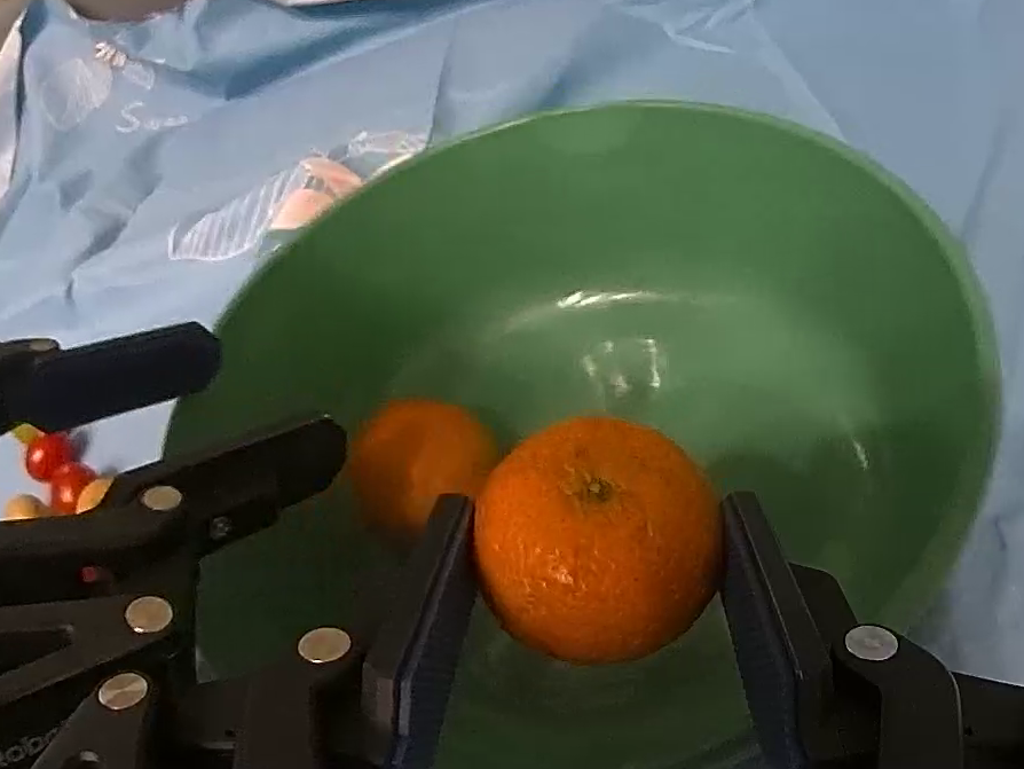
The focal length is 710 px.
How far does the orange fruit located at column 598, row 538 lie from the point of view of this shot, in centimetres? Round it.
approx. 9 centimetres

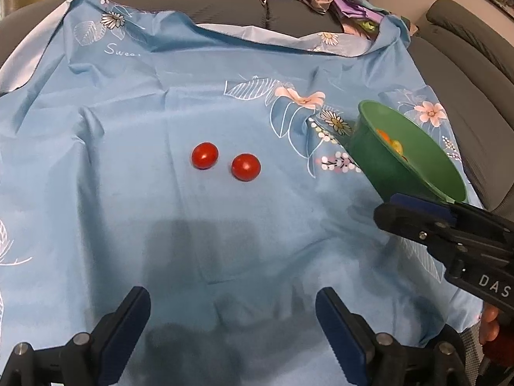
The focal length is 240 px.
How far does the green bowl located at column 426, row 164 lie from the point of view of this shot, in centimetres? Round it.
approx. 30 centimetres

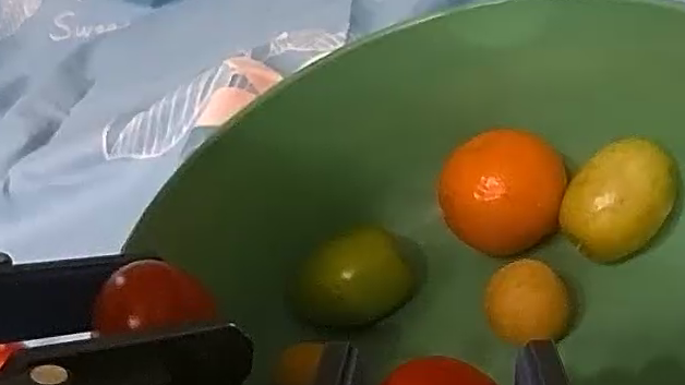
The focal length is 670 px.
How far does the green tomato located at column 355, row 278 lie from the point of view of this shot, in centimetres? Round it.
approx. 22 centimetres

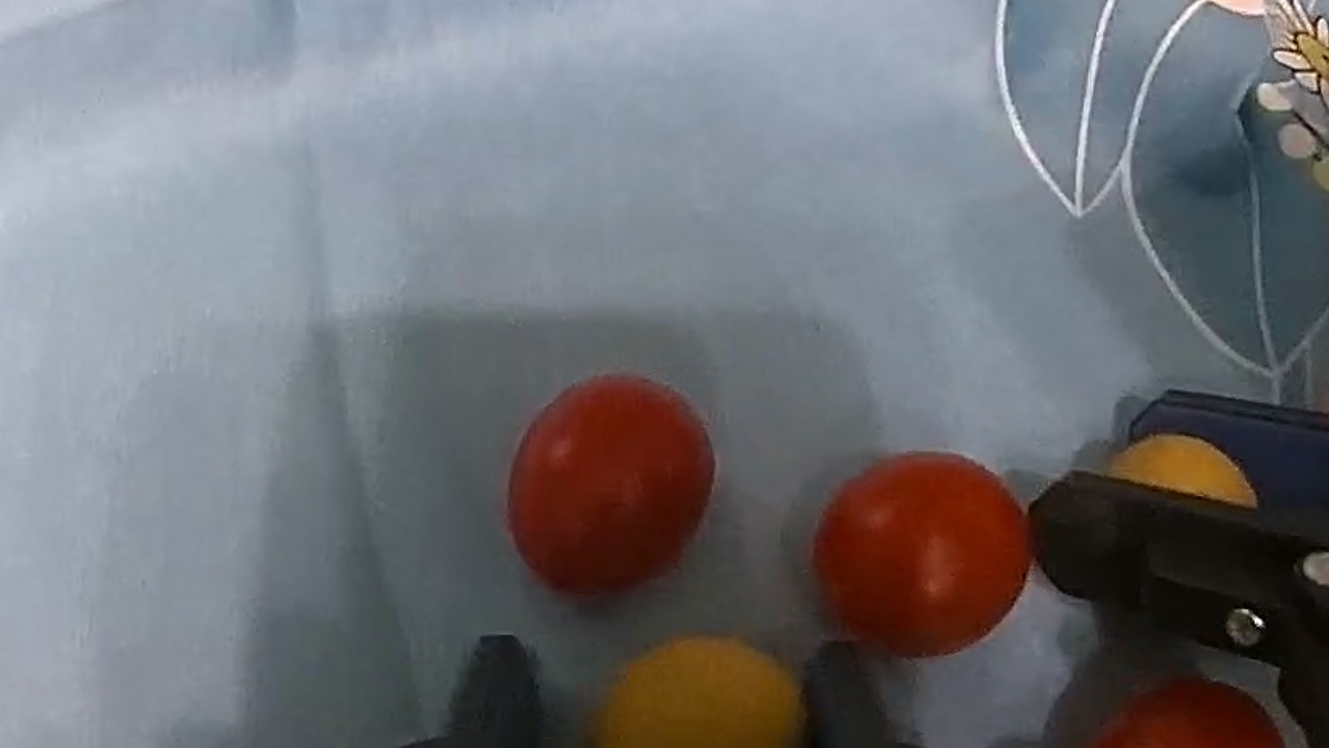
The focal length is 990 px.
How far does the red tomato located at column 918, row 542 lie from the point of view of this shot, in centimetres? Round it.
approx. 12 centimetres

